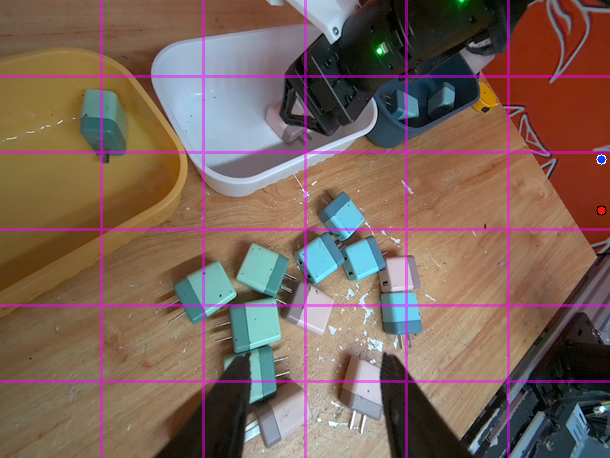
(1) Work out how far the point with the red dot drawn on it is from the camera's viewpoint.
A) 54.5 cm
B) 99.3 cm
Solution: A)
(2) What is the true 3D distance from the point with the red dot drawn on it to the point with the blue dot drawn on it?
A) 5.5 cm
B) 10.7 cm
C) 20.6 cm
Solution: B)
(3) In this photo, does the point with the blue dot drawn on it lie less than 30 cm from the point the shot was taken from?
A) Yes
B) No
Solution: B)
